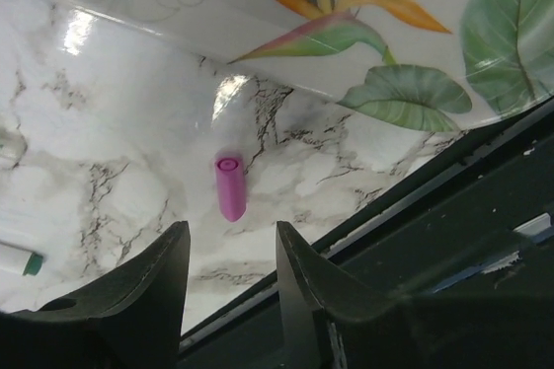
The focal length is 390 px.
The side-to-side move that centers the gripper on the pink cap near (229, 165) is 0.2 cm left.
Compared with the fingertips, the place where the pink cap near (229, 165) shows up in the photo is higher.
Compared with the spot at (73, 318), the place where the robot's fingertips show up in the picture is higher.
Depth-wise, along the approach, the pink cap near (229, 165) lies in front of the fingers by 3.5 cm.
